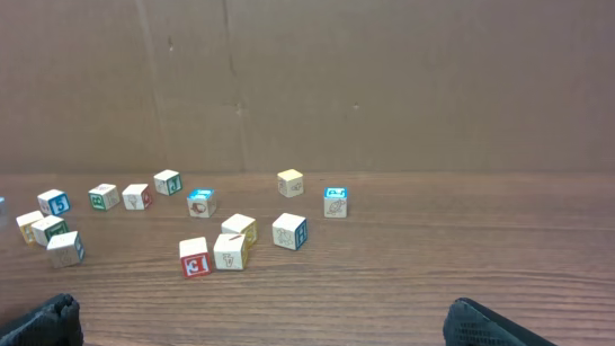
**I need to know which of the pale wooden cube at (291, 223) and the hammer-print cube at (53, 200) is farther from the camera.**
the hammer-print cube

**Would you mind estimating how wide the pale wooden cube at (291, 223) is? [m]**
0.041m

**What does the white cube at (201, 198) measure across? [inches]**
1.5in

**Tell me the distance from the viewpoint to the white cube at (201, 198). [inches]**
19.8in

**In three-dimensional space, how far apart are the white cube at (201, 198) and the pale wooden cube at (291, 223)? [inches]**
5.5in

